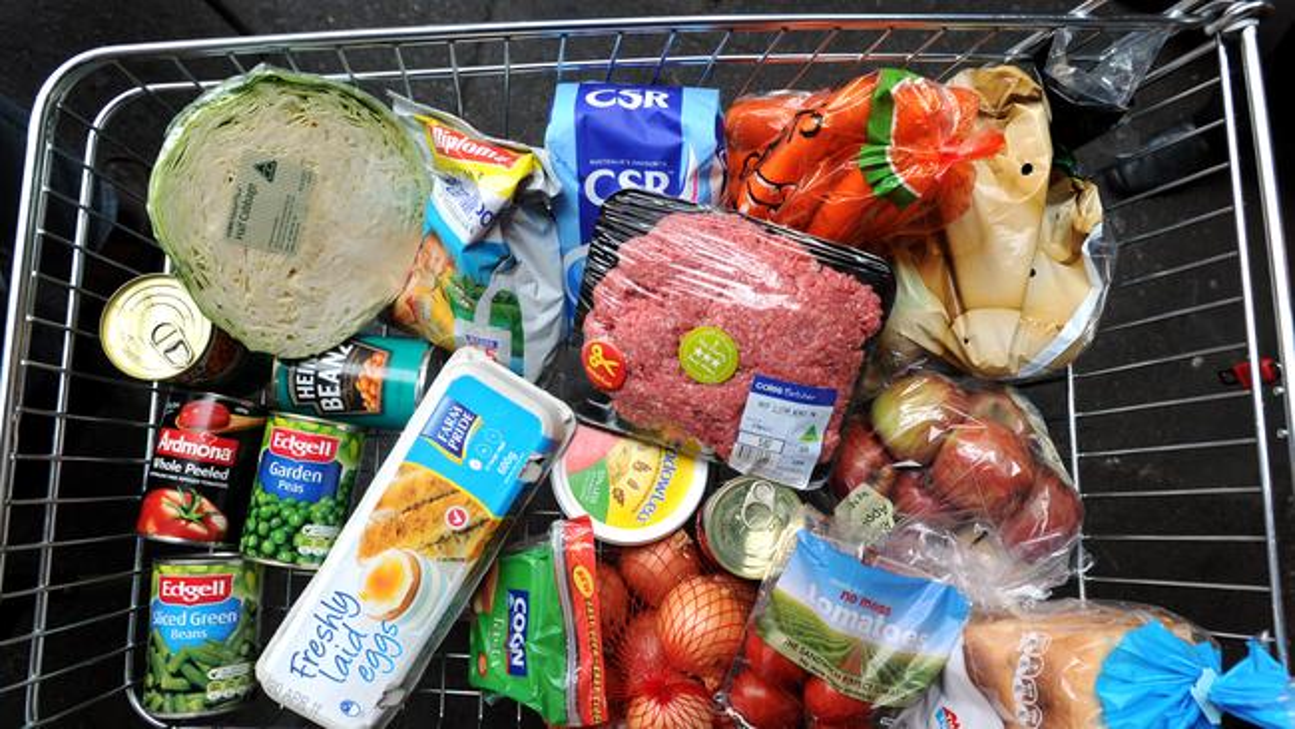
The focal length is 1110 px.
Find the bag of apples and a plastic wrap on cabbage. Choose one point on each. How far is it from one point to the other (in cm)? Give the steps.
Bag of apples: pixel (963, 465), depth ≈ 78.8 cm
Plastic wrap on cabbage: pixel (287, 208), depth ≈ 76.0 cm
Offset across the image ≈ 50.3 cm
Depth offset = 78.8 - 76.0 = 2.8 cm
Distance = √(offset across the image² + depth offset²) = √(50.3² + 2.8²) = 50.4 cm
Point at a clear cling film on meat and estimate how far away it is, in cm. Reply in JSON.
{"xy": [722, 335], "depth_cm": 76.8}
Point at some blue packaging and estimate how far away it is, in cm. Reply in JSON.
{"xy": [628, 154], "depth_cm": 79.9}
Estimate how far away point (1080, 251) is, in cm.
80.9
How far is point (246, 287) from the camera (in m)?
0.77
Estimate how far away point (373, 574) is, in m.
0.74
